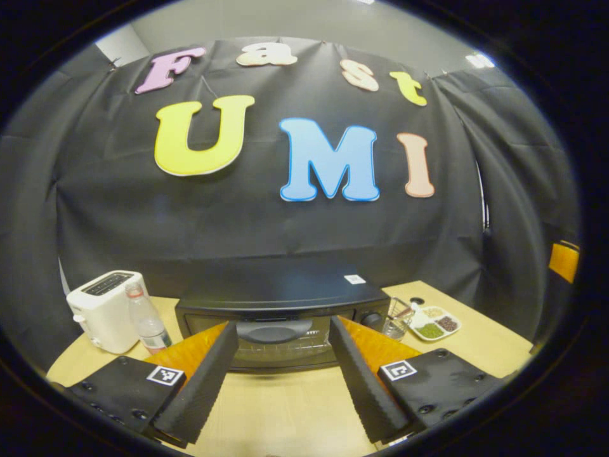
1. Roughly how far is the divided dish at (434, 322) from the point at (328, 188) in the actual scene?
54.5 cm
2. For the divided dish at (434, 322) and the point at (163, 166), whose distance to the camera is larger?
The point at (163, 166)
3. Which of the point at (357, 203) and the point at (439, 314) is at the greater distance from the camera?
The point at (357, 203)
